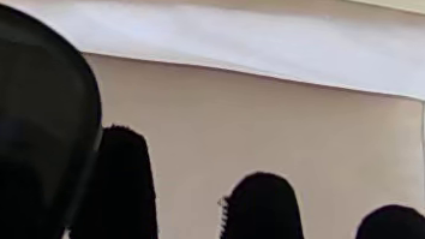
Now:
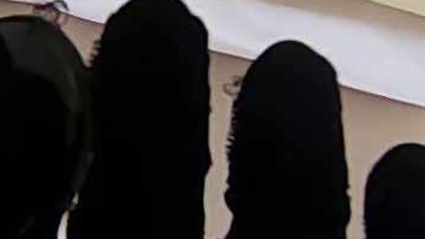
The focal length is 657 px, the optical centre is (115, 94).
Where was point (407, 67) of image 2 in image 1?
[365, 57]
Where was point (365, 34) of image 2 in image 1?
[320, 29]
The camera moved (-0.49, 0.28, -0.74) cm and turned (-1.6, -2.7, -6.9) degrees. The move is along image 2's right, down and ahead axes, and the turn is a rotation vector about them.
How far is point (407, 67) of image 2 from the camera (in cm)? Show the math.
Same point in image 1: (365, 57)
Lens distortion: small
Without the rotation = (365, 57) rotated by (1.6, 2.7, 6.9) degrees = (405, 71)
Disparity in y = 71 − 67 = 4 px, too small to triangulate
Depth by eye ≈ 49.2 cm
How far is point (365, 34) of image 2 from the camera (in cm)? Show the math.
Same point in image 1: (320, 29)
Lens distortion: small
Without the rotation = (320, 29) rotated by (1.6, 2.7, 6.9) degrees = (363, 37)
Disparity in y = 37 − 34 = 3 px, too small to triangulate
Depth by eye ≈ 51.3 cm
